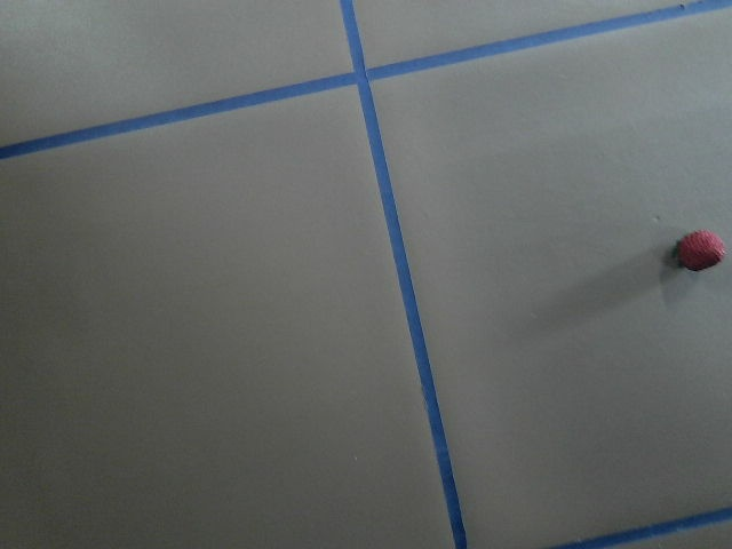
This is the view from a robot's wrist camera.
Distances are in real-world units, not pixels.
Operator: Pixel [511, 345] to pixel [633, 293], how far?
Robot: 10.4 centimetres
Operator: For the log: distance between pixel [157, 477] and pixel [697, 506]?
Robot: 41.9 centimetres
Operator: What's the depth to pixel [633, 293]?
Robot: 41.6 centimetres
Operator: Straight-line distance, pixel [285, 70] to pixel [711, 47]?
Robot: 34.0 centimetres
